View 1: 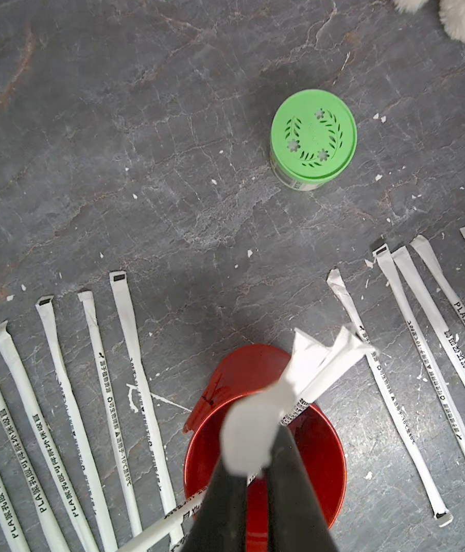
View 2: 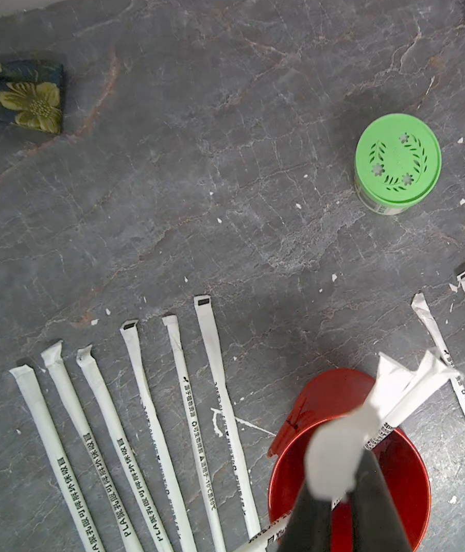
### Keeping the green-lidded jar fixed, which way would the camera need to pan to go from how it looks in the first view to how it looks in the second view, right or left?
left

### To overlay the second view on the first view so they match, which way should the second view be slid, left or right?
left

